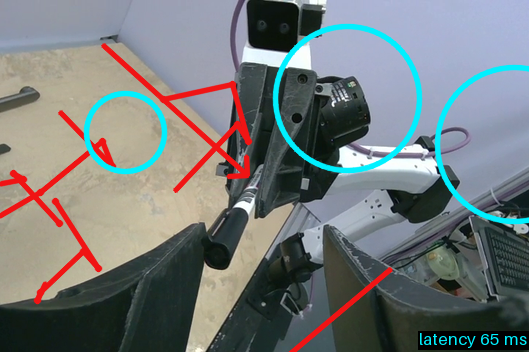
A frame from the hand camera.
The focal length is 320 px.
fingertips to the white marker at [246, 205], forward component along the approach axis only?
Approx. 2.0 centimetres.
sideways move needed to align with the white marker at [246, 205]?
Left by 1.0 centimetres.
